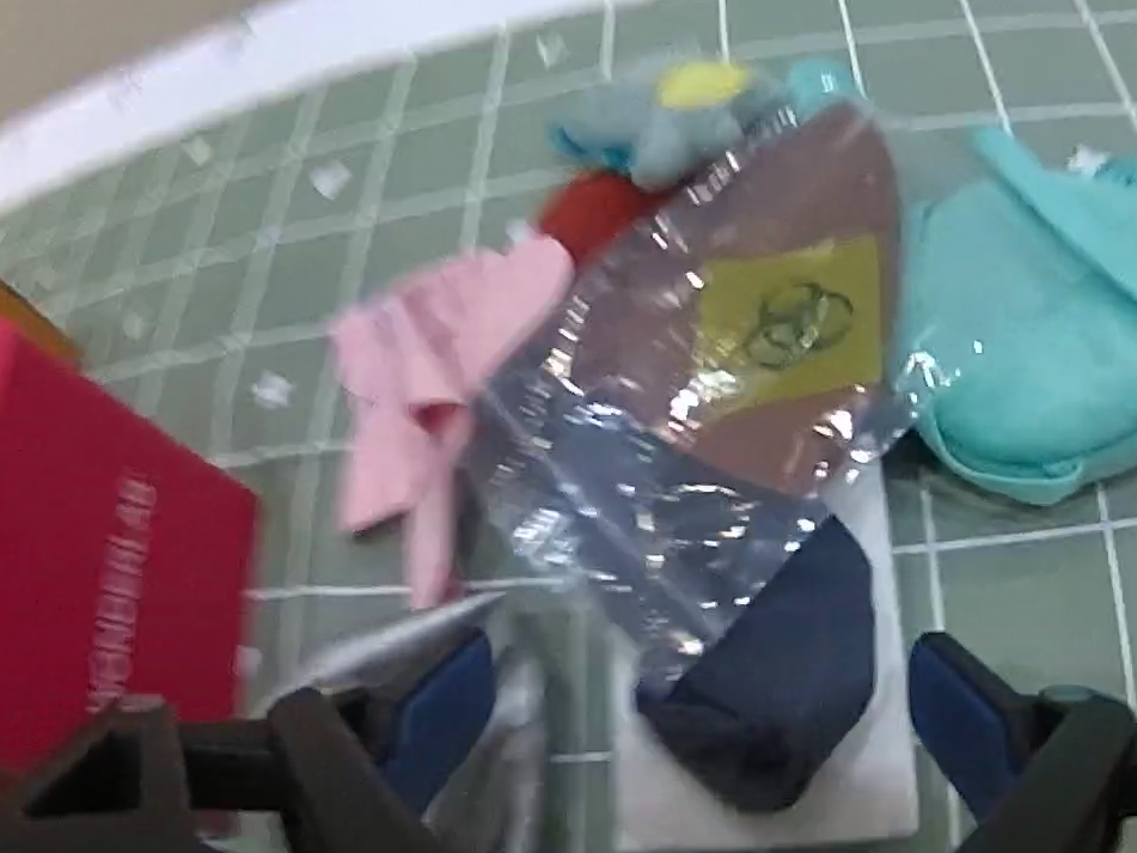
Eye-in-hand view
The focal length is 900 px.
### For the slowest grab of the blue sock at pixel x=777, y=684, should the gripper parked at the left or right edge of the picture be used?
left

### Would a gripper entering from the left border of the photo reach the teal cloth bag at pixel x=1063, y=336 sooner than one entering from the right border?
no

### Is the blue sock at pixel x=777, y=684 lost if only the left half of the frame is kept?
yes

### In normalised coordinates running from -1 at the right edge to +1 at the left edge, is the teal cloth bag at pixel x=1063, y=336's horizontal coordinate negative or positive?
negative

